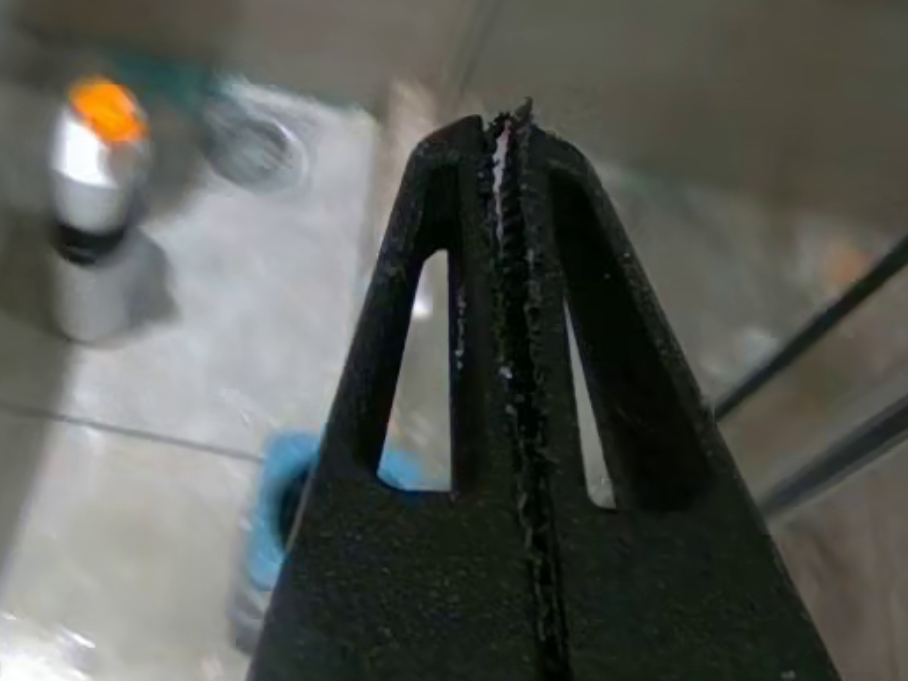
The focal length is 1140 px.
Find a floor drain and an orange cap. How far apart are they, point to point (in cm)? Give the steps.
Floor drain: pixel (256, 152), depth ≈ 103.2 cm
Orange cap: pixel (106, 108), depth ≈ 70.3 cm
Difference in the image plane ≈ 5.7 cm
Depth difference = 103.2 − 70.3 = 32.9 cm
Total distance = √(difference in the image plane² + depth difference²) = √(5.7² + 32.9²) = 33.4 cm
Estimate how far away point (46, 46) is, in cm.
104.8
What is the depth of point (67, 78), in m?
1.030
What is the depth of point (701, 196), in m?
1.101
